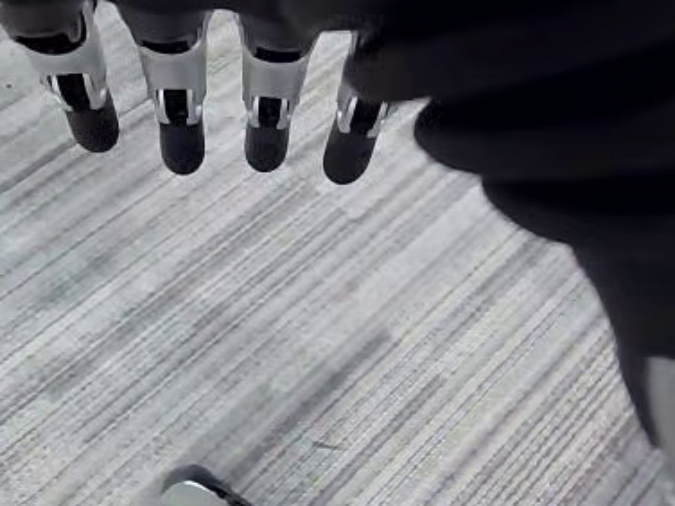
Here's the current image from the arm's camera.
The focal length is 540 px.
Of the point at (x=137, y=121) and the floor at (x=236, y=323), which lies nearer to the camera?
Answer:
floor at (x=236, y=323)
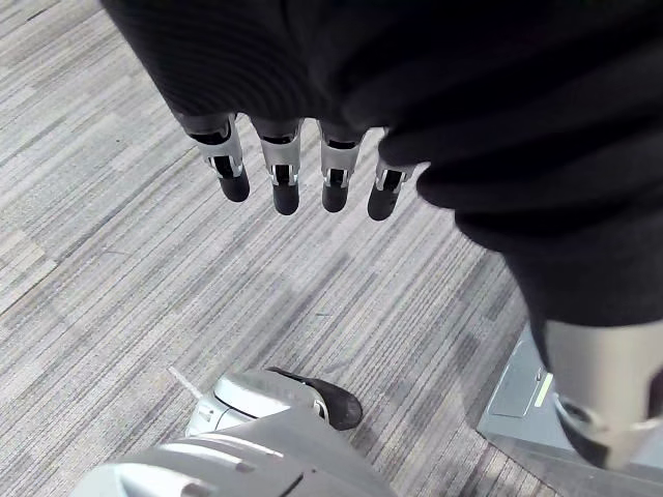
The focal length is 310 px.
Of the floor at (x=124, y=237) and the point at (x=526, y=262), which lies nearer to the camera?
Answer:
point at (x=526, y=262)
